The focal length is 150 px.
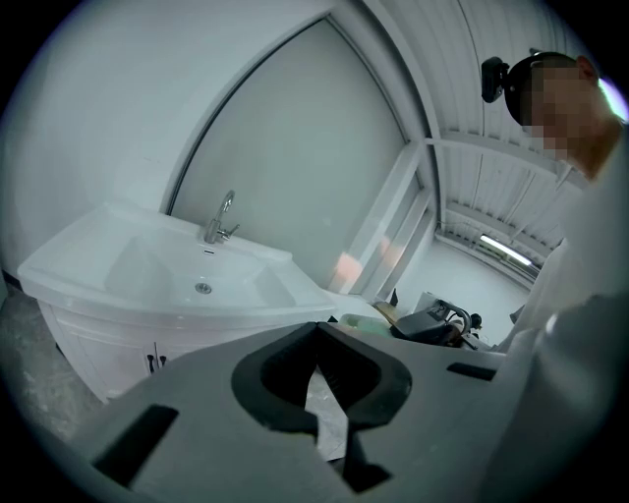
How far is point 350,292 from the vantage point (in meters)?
2.136

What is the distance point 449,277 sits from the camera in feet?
9.531

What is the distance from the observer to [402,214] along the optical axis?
2.079 meters

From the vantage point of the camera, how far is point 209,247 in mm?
575

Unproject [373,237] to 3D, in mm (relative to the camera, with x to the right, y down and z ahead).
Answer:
(635, -144, 1506)

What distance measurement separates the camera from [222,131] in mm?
553

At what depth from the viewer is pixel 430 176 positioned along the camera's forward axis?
1707 mm

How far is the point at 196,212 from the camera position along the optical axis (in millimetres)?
659

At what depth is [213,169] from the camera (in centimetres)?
62.1

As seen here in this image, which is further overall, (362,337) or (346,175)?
(346,175)

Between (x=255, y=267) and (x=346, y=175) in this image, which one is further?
(x=346, y=175)

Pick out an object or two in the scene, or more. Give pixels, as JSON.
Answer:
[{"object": "sink", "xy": [119, 266]}]

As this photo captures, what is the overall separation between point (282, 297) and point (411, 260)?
115.66 inches

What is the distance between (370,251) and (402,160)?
1.123 metres

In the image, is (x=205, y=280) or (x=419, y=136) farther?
(x=419, y=136)

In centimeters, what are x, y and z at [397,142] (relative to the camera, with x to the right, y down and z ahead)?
(93.6, -121.3, 131.9)

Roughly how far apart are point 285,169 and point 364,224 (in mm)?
1050

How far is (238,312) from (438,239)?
446.1cm
